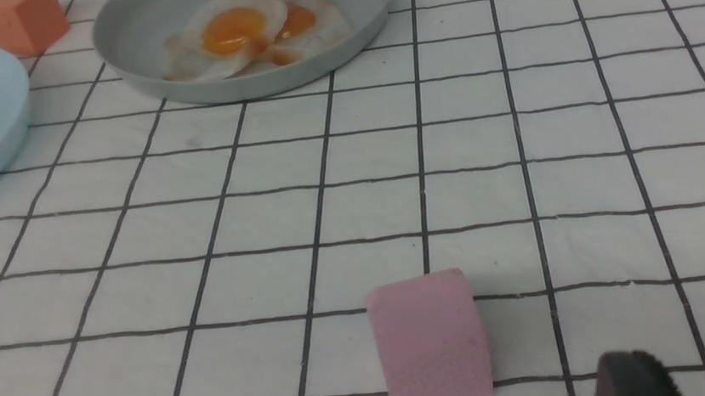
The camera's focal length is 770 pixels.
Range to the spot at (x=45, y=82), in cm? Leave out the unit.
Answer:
49.3
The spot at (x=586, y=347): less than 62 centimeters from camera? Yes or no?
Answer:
yes
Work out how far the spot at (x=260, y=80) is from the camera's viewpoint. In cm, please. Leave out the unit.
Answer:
42.3
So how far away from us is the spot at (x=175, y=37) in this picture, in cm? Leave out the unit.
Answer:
48.1
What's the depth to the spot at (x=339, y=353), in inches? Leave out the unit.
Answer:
11.6
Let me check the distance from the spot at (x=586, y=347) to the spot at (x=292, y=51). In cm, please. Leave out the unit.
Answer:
25.6
